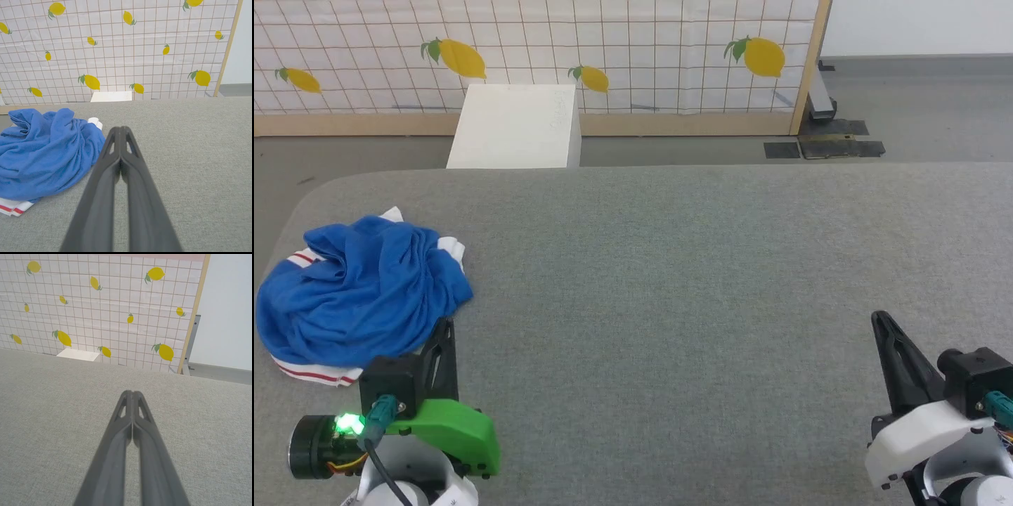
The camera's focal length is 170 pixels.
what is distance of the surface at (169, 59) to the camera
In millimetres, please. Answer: 816 mm
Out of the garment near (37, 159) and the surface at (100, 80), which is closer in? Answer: The garment near (37, 159)
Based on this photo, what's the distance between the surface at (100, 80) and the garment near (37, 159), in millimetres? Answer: 725 mm
